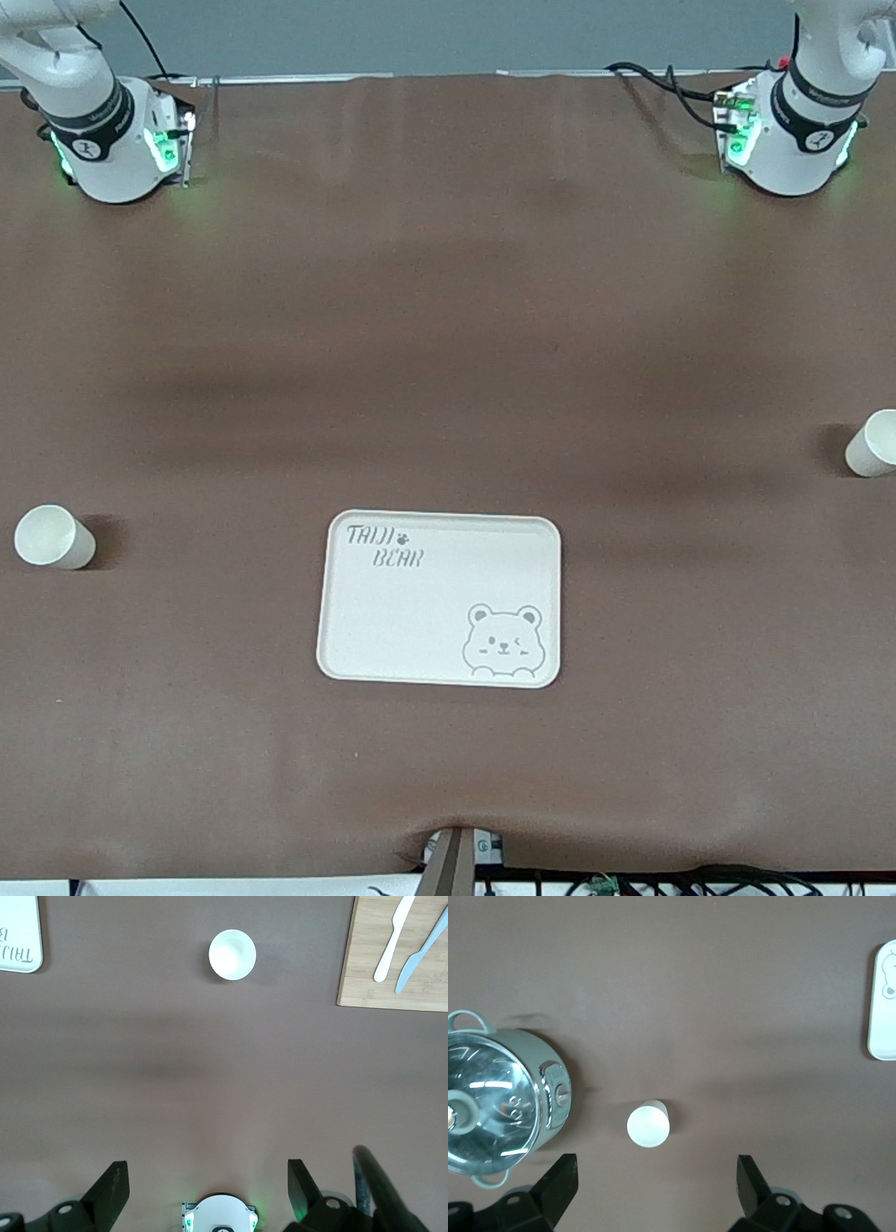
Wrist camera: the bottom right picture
Question: How much distance separates the camera from the lidded pot at column 500, row 1099? Measure in metres. Digits only.
Answer: 0.525

Question: Tell me the distance between the camera and the point at column 599, row 952. Measure in metres. Digits only.
Answer: 0.526

Question: Please tell me the depth of the point at column 561, row 1128 as seen from the camera. Measure in metres. Digits only.
Answer: 0.585

Question: Measure the point at column 599, row 952 to the lidded pot at column 500, row 1099, straight line. Measure in metres. Digits only.
Answer: 0.344

Question: What's the z-distance of the point at column 512, row 1187 from the camera? Measure in metres. Digits only.
Answer: 0.612

Question: distance from camera to the point at column 655, row 1137? Measure in metres. Digits only.
Answer: 0.488

Question: What's the z-distance of the point at column 608, row 982 from the camera? Measure in metres. Digits only.
Answer: 0.534

Question: Work out how far the point at column 830, row 1113 is from the camera's viewpoint. Measure in metres. Digits only.
Answer: 0.553

